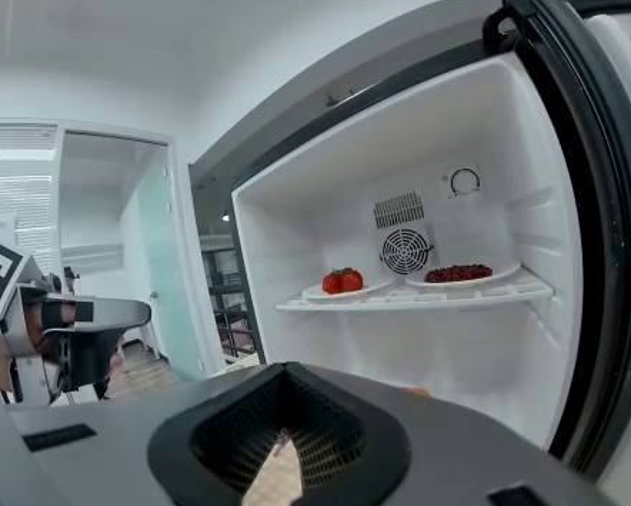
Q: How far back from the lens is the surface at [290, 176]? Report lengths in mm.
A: 255 mm
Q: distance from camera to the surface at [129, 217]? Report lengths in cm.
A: 200.2 cm
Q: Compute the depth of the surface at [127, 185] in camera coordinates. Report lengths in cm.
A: 175.9 cm
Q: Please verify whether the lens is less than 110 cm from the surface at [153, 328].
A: No
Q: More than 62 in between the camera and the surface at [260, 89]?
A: No
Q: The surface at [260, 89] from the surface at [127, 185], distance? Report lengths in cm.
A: 181.1 cm
